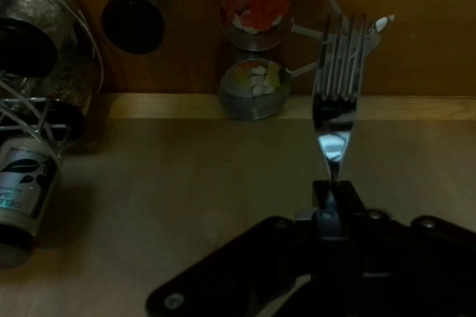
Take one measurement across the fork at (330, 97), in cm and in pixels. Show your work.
Actual size ≈ 2.1 cm
Edge pixels: (313, 95), (357, 101)
Apparent size = √((357 − 313)² + (101 − 95)²) = 44 px
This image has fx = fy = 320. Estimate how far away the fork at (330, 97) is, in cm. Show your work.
Depth = focal length × actual size ÷ apparent size = 320 × 2.1 ÷ 44 = 15.3 cm
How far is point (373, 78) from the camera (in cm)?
43.4
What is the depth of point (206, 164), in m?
0.37
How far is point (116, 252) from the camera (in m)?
0.29
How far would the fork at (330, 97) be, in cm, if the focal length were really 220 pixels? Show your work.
Depth = focal length × actual size ÷ apparent size = 220 × 2.1 ÷ 44 = 10.5 cm
